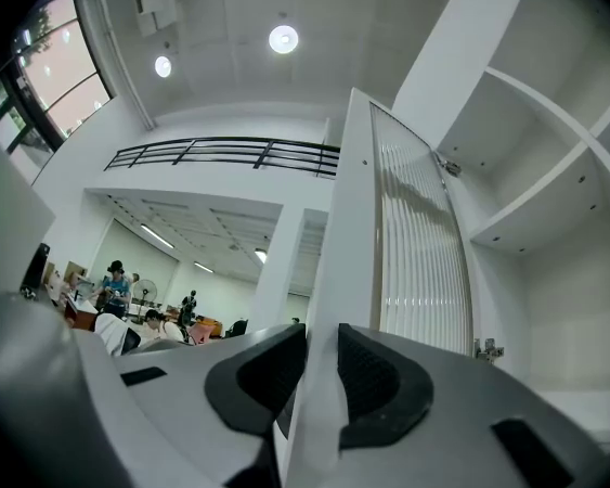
What's the straight distance from the small metal hinge located at [450, 165] over to point [193, 149] (feet)? No need to be exact. Digits only.
Answer: 11
For this image, determine the depth of the small metal hinge located at [450, 165]. Measure in feet. No need to be exact. Digits only.
Answer: 1
Need to know how much deeper point [216, 334] is than point [335, 94]. Measure in feet. No need to be exact. Digits only.
Answer: 8
Looking at this photo, would you say point [193, 149] is nearer to the camera than point [209, 289]?
Answer: Yep
Looking at this photo, is point [265, 283] or point [285, 225] farther from where the picture was taken?
Answer: point [285, 225]
Depth reading at point [306, 196] (feet)? No need to be exact. Digits only.
Answer: 5
